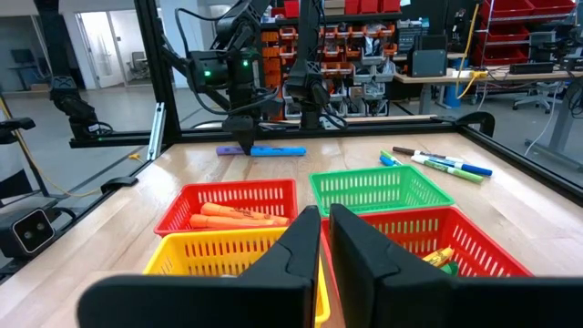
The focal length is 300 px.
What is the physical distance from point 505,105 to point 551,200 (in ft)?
14.078

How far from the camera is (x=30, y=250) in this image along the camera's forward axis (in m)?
0.361

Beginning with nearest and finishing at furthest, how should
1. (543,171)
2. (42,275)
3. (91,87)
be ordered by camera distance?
(42,275)
(543,171)
(91,87)

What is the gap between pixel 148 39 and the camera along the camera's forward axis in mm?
687

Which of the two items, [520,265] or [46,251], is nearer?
[520,265]

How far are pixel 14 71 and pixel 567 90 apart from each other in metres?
6.541

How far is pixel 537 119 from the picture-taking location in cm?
327.9

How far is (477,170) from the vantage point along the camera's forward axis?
0.502 meters

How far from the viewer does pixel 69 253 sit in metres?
0.370

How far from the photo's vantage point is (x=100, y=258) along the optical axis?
359mm

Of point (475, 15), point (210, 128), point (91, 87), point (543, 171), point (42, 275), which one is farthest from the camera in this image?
point (91, 87)

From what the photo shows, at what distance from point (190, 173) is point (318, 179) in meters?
0.296

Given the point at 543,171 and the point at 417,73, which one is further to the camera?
the point at 417,73

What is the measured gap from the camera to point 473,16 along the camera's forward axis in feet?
9.782

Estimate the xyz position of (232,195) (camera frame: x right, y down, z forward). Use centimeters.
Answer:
(-8.3, 4.1, 41.0)

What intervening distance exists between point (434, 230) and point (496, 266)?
7.6 centimetres

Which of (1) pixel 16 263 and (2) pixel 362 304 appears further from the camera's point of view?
(1) pixel 16 263

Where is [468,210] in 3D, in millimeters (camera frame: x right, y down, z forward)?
(245, 62, 414)

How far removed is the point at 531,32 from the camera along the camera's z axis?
3.403 meters

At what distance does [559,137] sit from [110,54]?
5.532m

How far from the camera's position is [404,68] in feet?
7.543

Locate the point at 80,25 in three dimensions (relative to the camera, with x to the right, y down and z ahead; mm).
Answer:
(-3002, -1987, 4176)

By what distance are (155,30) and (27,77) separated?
5.286m
